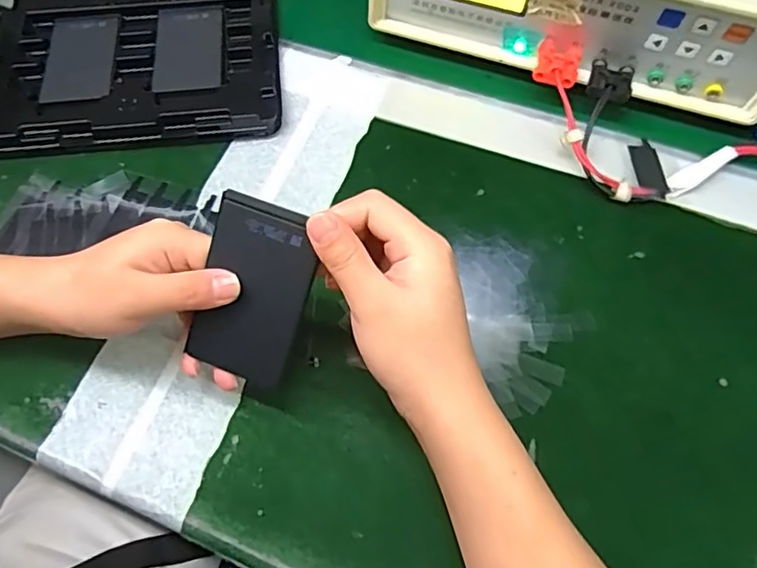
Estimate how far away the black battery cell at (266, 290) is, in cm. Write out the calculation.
Endpoints: (279, 206), (226, 372)
Actual size: about 8.7 cm
Apparent size = sqrt((279 - 226)^2 + (372 - 206)^2) = 174 px
Focal length: about 590 px
Distance = focal length * actual size / apparent size = 590 * 8.7 / 174 = 29.5 cm
